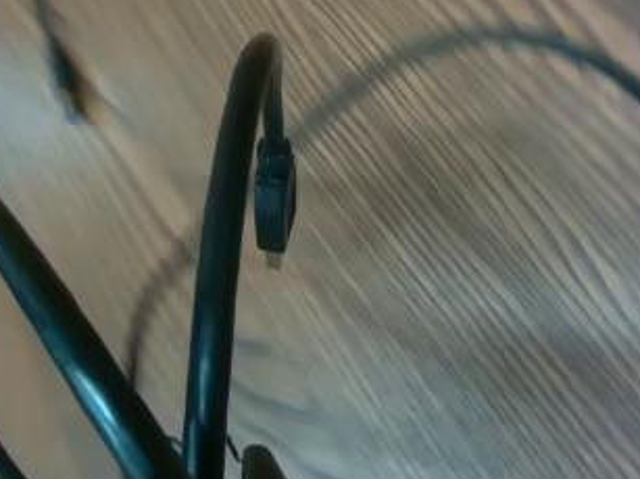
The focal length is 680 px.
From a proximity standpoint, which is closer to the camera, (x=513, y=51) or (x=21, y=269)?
(x=21, y=269)

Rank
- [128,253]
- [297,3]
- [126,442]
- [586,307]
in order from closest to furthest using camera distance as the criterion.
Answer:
[126,442] < [586,307] < [297,3] < [128,253]

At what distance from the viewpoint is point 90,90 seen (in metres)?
0.322

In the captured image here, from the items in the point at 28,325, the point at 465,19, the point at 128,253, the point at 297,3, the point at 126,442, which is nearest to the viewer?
the point at 126,442

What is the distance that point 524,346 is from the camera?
0.223 m

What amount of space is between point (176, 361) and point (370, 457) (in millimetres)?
92

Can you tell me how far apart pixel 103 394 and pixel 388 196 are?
0.596 ft

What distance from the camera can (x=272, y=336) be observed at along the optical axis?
26.4cm

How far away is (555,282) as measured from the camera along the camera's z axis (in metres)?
0.220

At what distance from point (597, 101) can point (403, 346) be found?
100mm

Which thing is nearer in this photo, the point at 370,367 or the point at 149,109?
the point at 370,367

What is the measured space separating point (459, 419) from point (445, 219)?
0.218ft

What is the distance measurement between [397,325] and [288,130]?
87 millimetres

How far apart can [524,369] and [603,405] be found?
0.024 metres

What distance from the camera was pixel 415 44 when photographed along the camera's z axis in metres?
0.247

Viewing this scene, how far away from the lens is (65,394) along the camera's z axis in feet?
1.023

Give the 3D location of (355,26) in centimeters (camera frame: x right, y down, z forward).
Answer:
(1.3, -8.1, 25.9)

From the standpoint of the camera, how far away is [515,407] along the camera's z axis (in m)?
0.222

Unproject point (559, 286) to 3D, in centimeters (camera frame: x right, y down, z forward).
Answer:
(7.3, 1.4, 22.0)

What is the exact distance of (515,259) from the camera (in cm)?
22.6

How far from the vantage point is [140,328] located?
29.4 centimetres

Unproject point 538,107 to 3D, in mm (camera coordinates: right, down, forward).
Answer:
(69, -43, 227)

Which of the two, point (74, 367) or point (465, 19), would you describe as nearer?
point (74, 367)
